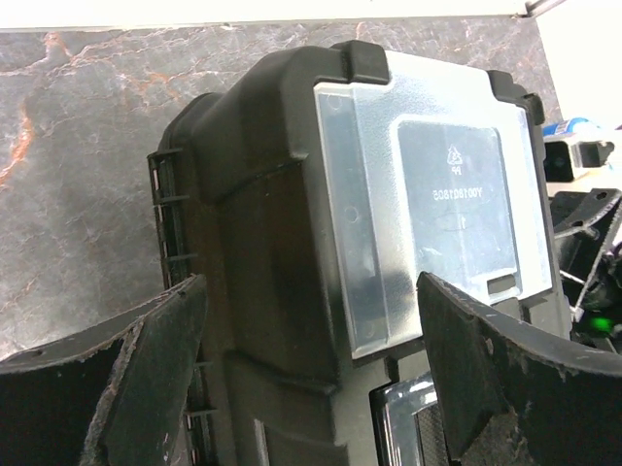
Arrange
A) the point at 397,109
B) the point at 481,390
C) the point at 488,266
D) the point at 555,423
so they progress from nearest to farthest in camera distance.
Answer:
the point at 555,423, the point at 481,390, the point at 397,109, the point at 488,266

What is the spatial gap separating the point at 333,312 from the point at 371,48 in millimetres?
108

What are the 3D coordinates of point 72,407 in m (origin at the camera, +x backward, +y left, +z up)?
(-0.066, 0.043, -0.030)

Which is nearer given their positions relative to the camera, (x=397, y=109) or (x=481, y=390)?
(x=481, y=390)

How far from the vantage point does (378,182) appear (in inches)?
5.96

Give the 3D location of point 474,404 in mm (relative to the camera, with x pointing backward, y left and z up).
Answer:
(-95, -40, -43)

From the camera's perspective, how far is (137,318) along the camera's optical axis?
0.10m

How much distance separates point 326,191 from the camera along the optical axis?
0.447 ft

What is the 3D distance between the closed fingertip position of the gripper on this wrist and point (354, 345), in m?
0.03

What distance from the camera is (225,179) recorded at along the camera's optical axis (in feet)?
0.54

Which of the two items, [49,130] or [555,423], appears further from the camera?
[49,130]

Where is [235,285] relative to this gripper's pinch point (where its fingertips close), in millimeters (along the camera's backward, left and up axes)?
(-21, 34, -3)

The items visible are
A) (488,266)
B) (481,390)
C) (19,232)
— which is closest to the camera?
(481,390)

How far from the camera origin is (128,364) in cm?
8.6

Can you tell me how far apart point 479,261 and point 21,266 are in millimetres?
286

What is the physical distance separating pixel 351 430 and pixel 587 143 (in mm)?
348

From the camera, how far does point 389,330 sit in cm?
14.6

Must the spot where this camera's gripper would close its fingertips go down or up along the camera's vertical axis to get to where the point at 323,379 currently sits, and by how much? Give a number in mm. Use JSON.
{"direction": "down", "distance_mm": 31}

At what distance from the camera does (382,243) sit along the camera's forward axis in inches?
5.88

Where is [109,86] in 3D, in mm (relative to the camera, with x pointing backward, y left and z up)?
(-293, 161, 115)

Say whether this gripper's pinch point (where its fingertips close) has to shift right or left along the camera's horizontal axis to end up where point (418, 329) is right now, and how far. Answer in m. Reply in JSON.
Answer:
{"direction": "right", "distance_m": 0.043}

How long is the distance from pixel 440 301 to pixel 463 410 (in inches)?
1.27

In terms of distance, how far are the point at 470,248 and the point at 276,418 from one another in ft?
0.37

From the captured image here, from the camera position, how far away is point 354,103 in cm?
14.9

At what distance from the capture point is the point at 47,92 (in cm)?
27.1

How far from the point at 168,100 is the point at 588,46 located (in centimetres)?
71.2

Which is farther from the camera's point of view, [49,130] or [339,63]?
[49,130]
